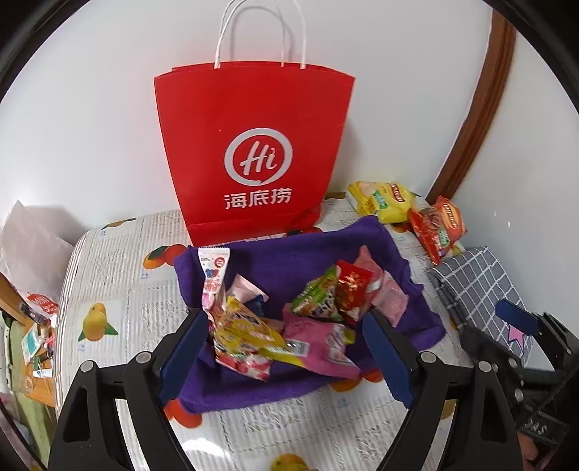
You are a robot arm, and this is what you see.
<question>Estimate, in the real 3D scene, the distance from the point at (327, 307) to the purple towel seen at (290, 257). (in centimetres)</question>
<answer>About 12 centimetres</answer>
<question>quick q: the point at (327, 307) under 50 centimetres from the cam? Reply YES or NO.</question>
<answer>YES</answer>
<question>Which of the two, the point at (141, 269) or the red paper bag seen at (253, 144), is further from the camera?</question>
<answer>The point at (141, 269)</answer>
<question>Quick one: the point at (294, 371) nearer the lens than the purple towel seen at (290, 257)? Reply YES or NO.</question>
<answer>YES</answer>
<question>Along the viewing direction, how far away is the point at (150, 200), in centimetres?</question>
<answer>About 37 centimetres</answer>
